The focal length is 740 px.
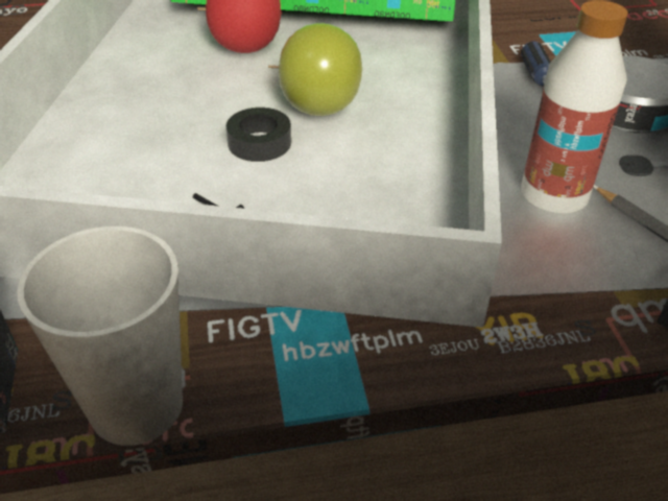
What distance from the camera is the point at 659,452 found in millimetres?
1113

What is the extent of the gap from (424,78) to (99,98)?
30.9cm

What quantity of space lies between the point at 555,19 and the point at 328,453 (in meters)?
0.68

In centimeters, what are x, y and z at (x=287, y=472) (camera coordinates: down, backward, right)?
(32.7, -108.2, -6.8)

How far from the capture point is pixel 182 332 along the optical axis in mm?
482

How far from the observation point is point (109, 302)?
0.42 m

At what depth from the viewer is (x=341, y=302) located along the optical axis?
1.602 ft

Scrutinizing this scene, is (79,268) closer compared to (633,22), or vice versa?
(79,268)

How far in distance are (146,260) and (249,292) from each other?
0.352 feet

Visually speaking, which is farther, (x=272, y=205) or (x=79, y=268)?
(x=272, y=205)

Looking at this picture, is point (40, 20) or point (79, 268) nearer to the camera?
point (79, 268)

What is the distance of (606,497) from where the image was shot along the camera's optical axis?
3.471 feet

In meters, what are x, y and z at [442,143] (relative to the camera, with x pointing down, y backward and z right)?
(-0.093, -0.637, 0.094)

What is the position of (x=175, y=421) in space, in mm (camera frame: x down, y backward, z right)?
(100, -432, -93)

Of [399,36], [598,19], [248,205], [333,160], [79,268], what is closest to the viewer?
[79,268]

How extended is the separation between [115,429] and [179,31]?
0.51 metres

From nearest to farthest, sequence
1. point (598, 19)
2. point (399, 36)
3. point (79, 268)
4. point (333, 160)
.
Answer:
1. point (79, 268)
2. point (598, 19)
3. point (333, 160)
4. point (399, 36)

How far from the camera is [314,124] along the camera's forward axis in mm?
656

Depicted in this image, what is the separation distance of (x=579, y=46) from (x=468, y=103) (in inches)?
7.51

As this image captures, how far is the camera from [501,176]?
1.993 ft

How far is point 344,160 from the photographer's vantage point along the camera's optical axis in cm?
61.8

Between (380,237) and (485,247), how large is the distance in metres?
0.06

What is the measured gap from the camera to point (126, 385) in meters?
0.37
